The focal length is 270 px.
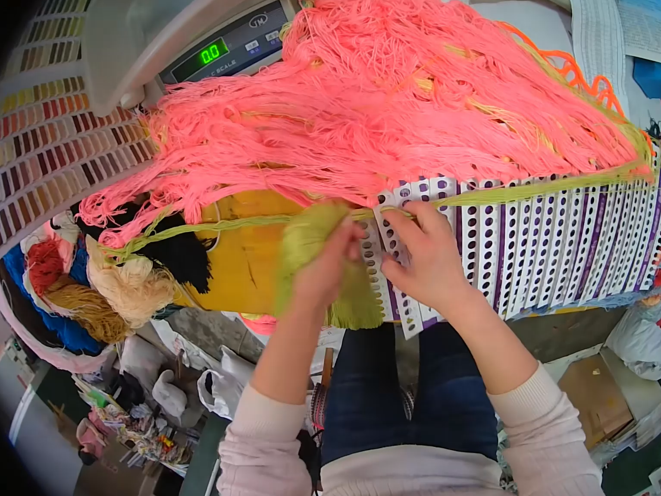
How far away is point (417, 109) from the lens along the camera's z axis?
0.715ft

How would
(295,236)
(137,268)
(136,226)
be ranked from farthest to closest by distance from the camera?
(137,268) > (136,226) > (295,236)

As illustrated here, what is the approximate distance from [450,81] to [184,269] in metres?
0.44

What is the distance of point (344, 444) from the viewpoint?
381mm

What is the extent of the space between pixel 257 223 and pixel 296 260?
111 mm

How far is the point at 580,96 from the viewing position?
0.17 m

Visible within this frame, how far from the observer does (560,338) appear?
3.394 feet

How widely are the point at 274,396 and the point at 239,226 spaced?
22.5 centimetres

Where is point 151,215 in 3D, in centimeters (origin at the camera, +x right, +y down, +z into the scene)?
(-25.9, -4.4, 31.5)

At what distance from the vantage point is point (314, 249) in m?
0.26

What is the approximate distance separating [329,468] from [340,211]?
1.361 feet

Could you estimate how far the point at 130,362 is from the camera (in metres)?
1.39

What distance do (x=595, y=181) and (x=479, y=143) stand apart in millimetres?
172

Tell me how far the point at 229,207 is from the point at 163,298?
0.768 feet

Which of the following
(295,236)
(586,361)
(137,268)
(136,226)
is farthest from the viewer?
(586,361)

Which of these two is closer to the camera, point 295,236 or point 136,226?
point 295,236

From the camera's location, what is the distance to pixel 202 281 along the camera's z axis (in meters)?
0.41

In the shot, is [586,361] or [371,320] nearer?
[371,320]

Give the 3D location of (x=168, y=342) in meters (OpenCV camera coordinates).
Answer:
(-1.232, 0.692, 1.621)

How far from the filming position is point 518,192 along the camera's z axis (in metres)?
0.22

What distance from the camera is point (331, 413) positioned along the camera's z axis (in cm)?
44.1

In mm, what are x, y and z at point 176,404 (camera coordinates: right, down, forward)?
(-1032, 988, 1276)
